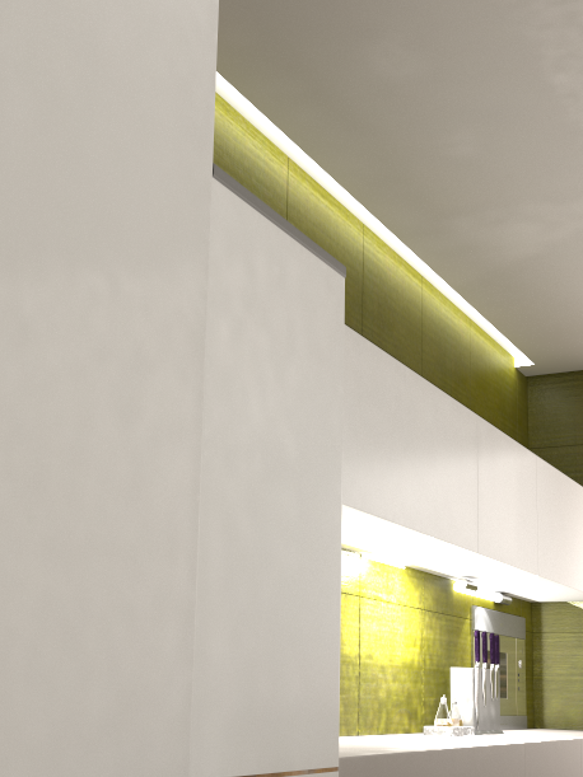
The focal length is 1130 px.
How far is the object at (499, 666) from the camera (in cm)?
403.6
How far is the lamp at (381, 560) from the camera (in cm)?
359.9
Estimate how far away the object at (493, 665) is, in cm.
399.3
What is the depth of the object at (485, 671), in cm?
391.6
